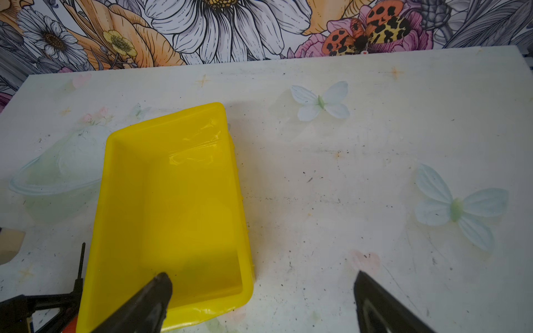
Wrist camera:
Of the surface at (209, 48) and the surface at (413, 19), the surface at (413, 19) is higher.
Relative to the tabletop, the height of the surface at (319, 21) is 5 centimetres.
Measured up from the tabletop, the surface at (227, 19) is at 7 centimetres.
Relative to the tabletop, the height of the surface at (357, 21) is 4 centimetres.
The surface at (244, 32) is 4 centimetres above the tabletop.
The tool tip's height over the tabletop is 17 centimetres.
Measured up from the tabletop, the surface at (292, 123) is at 0 centimetres.
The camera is 28 centimetres above the tabletop.
